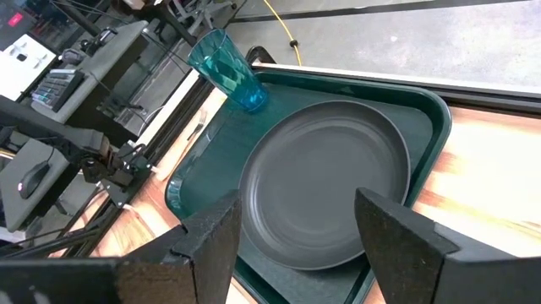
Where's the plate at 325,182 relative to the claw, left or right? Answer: right
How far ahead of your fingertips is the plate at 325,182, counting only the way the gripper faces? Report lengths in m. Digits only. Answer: 0.261
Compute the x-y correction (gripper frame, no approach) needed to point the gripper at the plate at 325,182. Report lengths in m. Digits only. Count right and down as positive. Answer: [0.060, 0.124]
